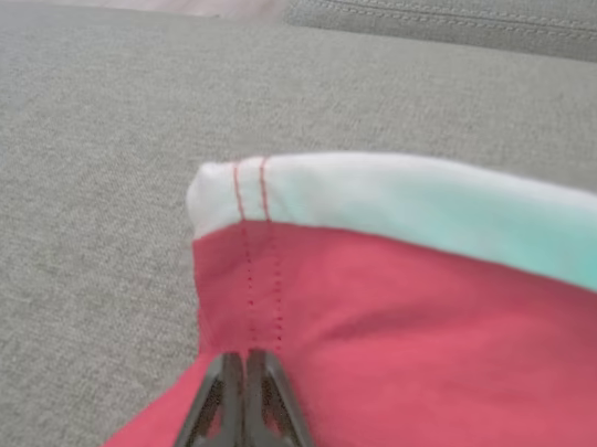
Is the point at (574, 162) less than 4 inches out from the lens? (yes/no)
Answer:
no
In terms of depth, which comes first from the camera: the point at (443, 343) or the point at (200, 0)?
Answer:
the point at (443, 343)
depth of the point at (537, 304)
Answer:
5.0 inches
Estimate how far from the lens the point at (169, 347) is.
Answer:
4.9 inches
